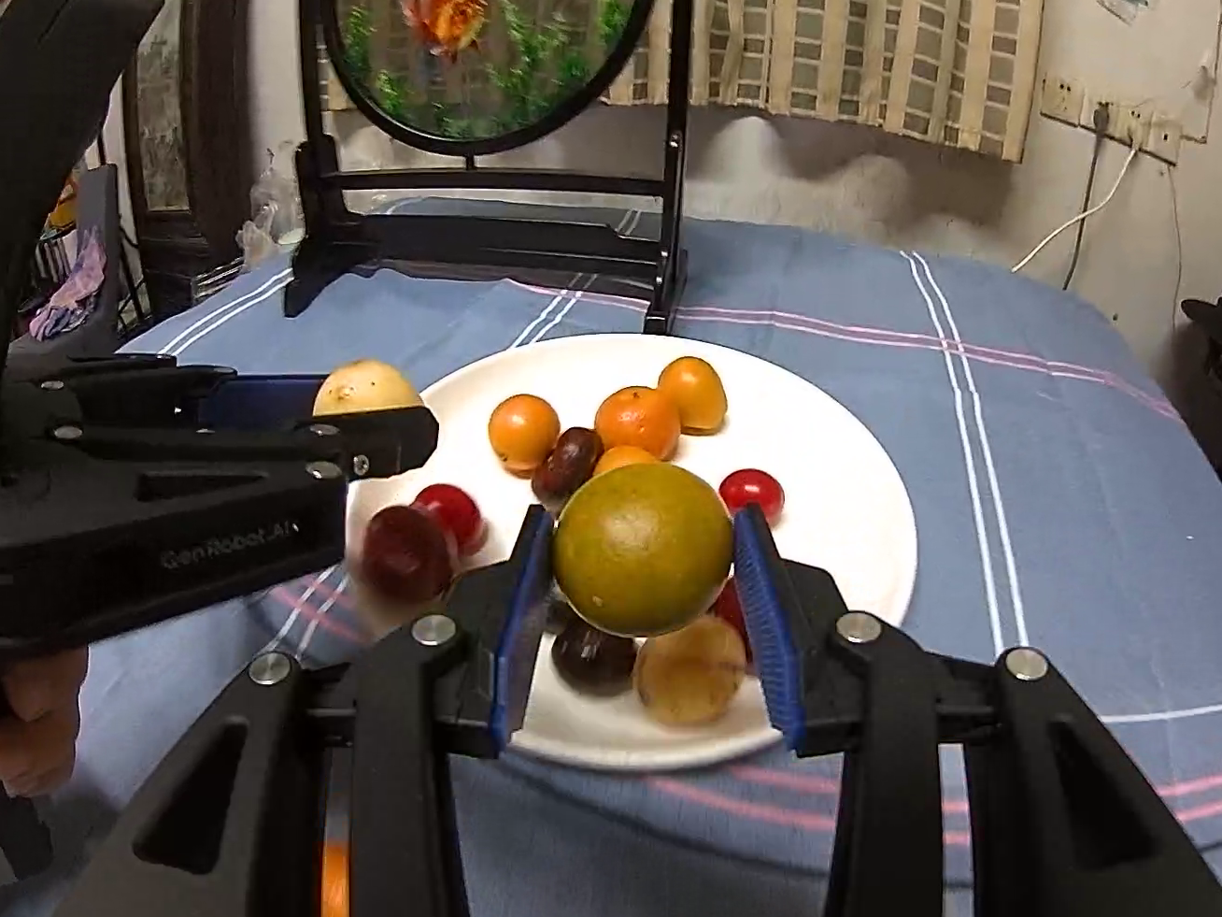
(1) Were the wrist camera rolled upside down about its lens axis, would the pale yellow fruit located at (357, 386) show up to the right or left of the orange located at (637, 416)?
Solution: right
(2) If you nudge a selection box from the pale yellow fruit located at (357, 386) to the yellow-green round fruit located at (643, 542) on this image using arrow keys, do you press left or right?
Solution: right
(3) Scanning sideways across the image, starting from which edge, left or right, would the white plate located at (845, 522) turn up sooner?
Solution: right
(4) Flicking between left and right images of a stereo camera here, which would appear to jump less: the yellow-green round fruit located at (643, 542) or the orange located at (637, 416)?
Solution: the orange
